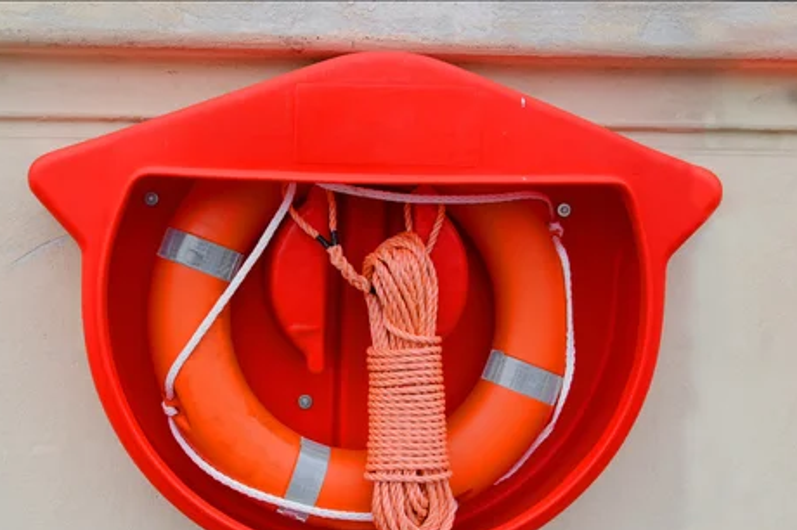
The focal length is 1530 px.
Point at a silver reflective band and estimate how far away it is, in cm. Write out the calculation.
Pixel: (200, 253)
Endpoints: (161, 241), (238, 267)
Size in pixels = √((238 − 161)² + (267 − 241)²) = 81 px
Actual size ≈ 14.3 cm
Distance from the camera = focal length × actual size ÷ size in pixels = 1530 × 14.3 ÷ 81 = 270.1 cm
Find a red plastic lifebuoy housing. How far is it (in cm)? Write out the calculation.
Pixel: (378, 151)
Endpoints: (82, 265), (664, 276)
Size in pixels = √((664 − 82)² + (276 − 265)²) = 582 px
Actual size ≈ 100.6 cm
Distance from the camera = focal length × actual size ÷ size in pixels = 1530 × 100.6 ÷ 582 = 264.5 cm
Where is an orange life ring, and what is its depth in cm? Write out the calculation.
Pixel: (336, 468)
Endpoints: (149, 336), (562, 364)
Size in pixels = √((562 − 149)² + (364 − 336)²) = 414 px
Actual size ≈ 74.0 cm
Distance from the camera = focal length × actual size ÷ size in pixels = 1530 × 74.0 ÷ 414 = 273.5 cm
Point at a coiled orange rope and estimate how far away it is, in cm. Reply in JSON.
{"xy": [401, 381], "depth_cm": 263.4}
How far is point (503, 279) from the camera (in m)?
2.786
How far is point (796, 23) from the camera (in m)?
2.779
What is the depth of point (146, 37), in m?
2.711
